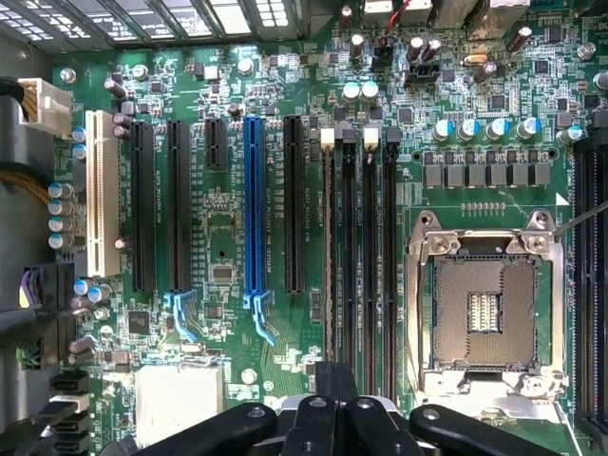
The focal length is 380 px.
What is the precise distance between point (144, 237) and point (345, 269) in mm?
106

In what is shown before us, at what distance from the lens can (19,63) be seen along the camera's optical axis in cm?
19.6

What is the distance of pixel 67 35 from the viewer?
19.0 cm

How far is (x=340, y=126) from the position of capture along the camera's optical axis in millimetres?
188

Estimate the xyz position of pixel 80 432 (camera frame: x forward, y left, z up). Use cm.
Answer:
(20.2, 12.2, -10.9)

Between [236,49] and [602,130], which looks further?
[236,49]

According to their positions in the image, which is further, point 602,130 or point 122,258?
point 122,258

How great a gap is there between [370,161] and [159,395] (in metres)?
0.165

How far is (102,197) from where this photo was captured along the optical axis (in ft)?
0.626

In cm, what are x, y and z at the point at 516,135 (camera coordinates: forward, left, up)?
(18.7, -10.8, 4.9)

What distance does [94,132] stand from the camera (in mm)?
191

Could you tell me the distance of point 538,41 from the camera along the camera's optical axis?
0.186 metres

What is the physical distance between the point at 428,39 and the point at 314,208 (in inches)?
4.12

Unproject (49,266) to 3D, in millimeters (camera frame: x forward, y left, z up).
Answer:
(190, 130, -17)

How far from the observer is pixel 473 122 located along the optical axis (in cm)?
18.0

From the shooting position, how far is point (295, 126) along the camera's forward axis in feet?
0.614

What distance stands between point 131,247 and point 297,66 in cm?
13.1

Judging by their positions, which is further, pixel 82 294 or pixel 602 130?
pixel 82 294

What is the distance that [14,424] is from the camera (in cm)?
19.6

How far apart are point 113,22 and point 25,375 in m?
0.189

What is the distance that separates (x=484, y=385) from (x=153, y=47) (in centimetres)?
24.9
